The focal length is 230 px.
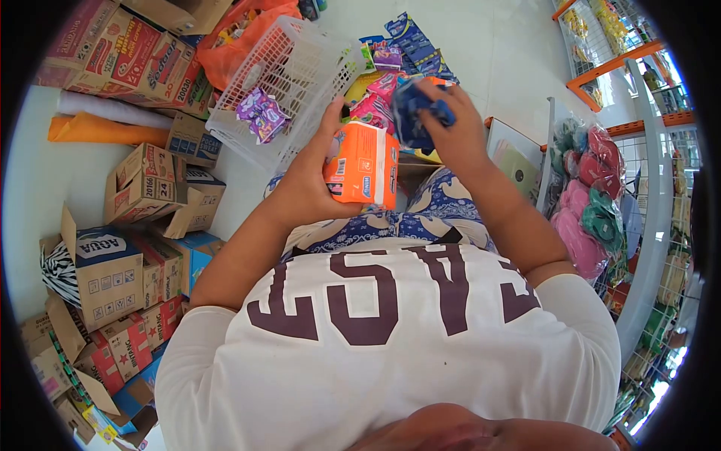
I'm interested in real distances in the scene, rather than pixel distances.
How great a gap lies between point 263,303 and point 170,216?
3.051 ft

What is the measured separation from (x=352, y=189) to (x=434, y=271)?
0.119 m

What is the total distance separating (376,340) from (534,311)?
0.434 ft

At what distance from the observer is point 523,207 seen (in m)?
0.248

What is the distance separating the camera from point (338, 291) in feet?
0.561

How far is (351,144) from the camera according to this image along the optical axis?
0.785 feet

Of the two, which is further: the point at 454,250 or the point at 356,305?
the point at 454,250

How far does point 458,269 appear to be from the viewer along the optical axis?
7.26 inches

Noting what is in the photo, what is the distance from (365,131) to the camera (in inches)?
9.59

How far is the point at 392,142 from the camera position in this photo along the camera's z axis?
0.272 m

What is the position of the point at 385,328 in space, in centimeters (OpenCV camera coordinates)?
(2.2, 7.7, 15.9)

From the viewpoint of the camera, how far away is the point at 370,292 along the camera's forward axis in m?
0.169

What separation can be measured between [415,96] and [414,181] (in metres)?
0.698

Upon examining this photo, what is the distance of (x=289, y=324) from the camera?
0.156 m

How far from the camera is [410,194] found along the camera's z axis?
946mm

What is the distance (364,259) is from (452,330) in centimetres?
10.8

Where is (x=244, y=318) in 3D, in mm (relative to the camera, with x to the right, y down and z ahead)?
(-94, 79, 165)

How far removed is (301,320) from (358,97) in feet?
2.488

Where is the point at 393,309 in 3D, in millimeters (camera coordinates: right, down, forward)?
(27, 64, 164)

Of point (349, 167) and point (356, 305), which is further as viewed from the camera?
point (349, 167)
